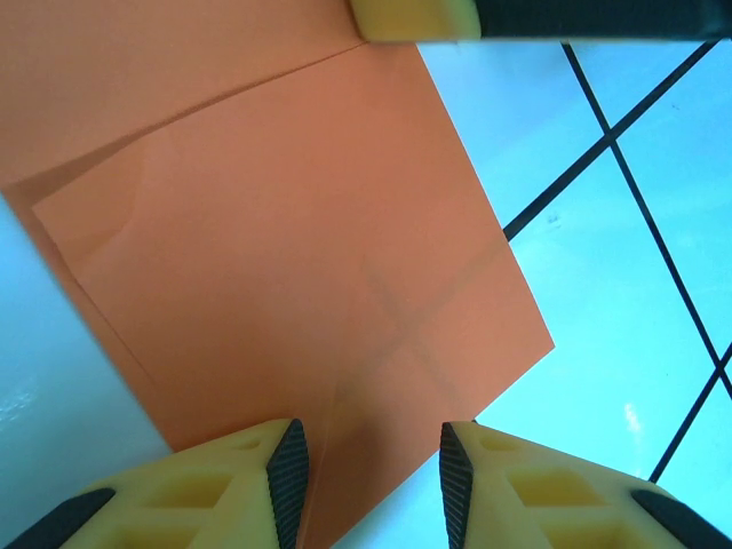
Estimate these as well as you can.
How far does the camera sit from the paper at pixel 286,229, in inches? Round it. about 4in
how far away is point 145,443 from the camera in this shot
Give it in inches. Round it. about 3in
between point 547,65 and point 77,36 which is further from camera point 547,65
